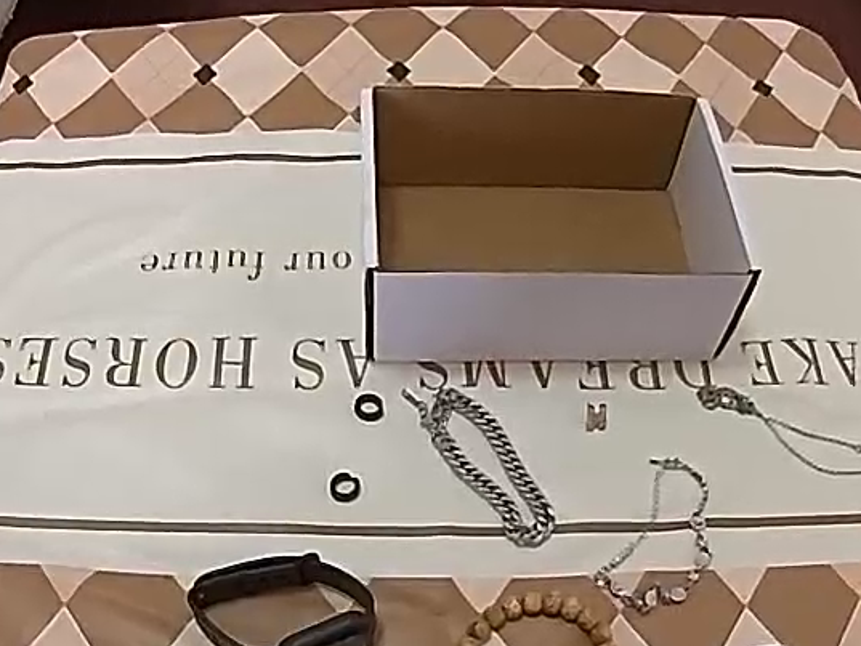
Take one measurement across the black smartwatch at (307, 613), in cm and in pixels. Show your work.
True size ≈ 7.2 cm
Opposite edges: (205, 637), (372, 598)
Size in the image = sqrt((372 - 205)^2 + (637 - 598)^2) = 171 px
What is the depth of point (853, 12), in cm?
132.4
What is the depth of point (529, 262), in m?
0.505
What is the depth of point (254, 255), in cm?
51.7
